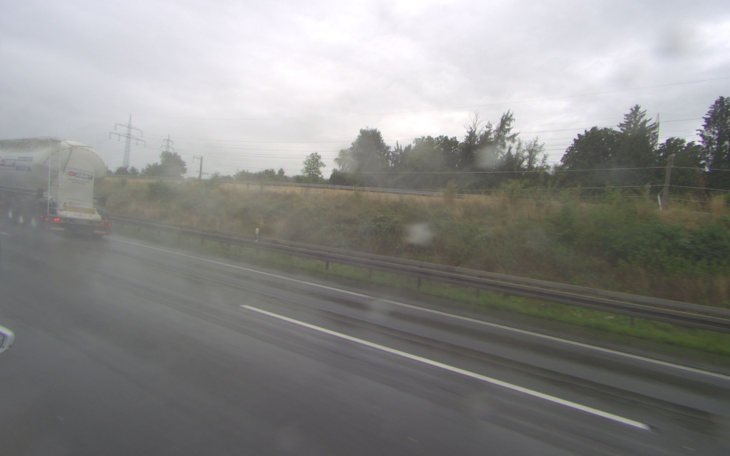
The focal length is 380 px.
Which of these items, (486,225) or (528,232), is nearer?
(528,232)

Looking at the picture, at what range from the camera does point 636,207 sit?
1522cm

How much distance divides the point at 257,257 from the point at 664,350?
14131 millimetres

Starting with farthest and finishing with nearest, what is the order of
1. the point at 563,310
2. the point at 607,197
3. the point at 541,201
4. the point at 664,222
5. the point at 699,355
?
1. the point at 541,201
2. the point at 607,197
3. the point at 664,222
4. the point at 563,310
5. the point at 699,355

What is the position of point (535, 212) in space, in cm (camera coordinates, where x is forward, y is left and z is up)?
(1817, -815, 119)

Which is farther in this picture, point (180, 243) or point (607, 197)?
point (180, 243)

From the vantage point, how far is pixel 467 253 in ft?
49.7

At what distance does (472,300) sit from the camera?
11.3 metres

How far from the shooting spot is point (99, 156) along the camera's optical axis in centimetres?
1547

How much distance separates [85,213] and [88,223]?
1.26 feet

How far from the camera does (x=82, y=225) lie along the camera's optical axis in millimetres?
13295

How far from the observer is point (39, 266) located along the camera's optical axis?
14050mm

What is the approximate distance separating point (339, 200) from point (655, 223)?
16.4 m

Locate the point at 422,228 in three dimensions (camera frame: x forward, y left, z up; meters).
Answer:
(18.18, -2.72, 0.45)

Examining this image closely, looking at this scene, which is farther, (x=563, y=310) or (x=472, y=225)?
(x=472, y=225)

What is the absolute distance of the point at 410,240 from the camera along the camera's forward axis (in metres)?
17.4

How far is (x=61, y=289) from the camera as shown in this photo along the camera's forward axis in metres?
14.5

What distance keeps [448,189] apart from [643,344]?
1319 centimetres

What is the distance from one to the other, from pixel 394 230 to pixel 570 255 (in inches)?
307

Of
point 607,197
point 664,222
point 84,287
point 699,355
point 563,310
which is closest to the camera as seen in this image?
point 699,355

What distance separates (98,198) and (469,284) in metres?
14.9

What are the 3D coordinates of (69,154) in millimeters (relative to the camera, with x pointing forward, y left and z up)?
(14784, 11728, 3197)

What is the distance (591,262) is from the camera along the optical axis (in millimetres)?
13532
